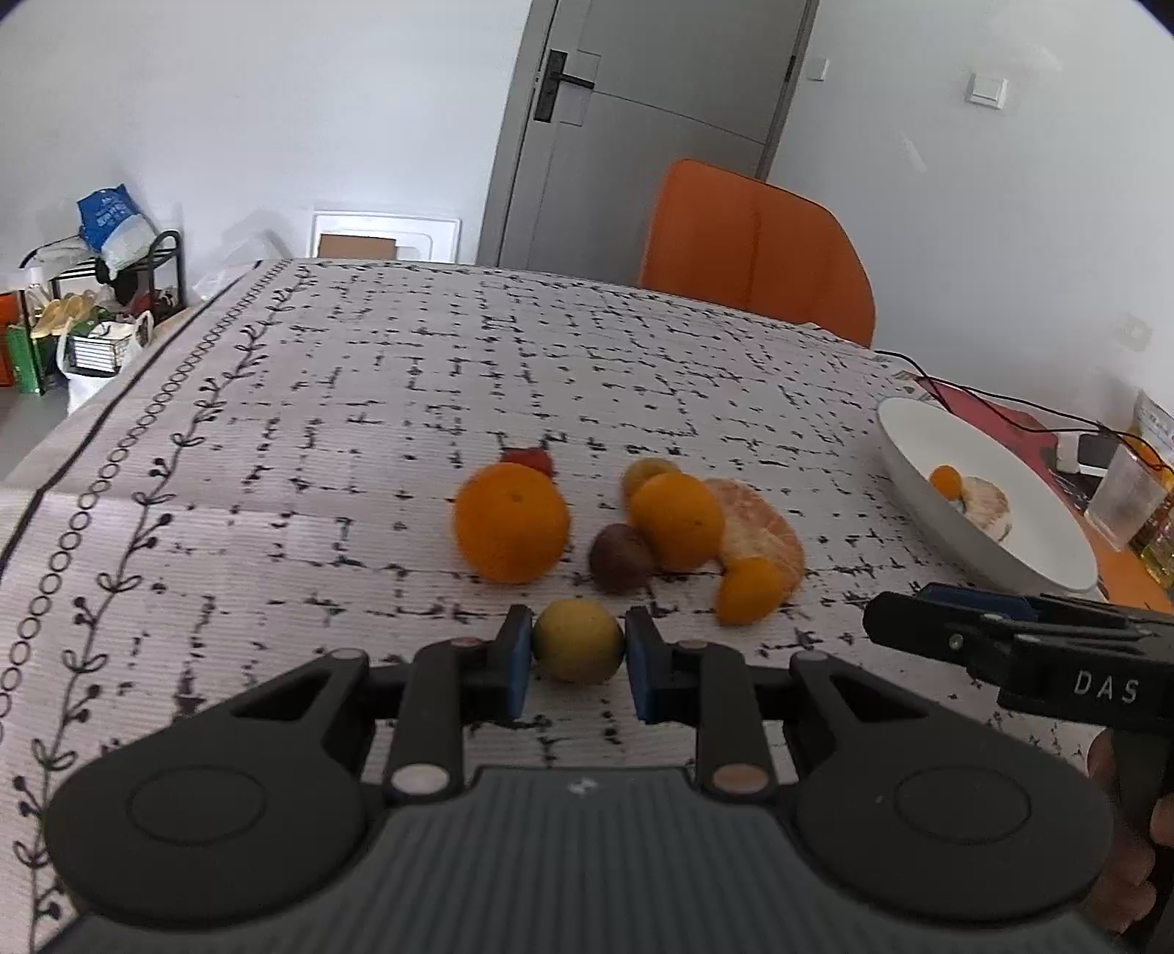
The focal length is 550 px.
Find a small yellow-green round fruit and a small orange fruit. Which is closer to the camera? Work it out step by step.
Small yellow-green round fruit: pixel (578, 650), depth ≈ 13.6 cm
Small orange fruit: pixel (749, 591), depth ≈ 19.5 cm
Comparison: 13.6 < 19.5
Closer: small yellow-green round fruit
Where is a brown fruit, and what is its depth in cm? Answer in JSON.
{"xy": [621, 558], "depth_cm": 19.3}
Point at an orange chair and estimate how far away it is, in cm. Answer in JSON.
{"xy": [756, 243], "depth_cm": 80.4}
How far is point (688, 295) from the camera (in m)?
0.73
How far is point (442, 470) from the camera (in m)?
0.23
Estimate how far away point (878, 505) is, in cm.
30.0
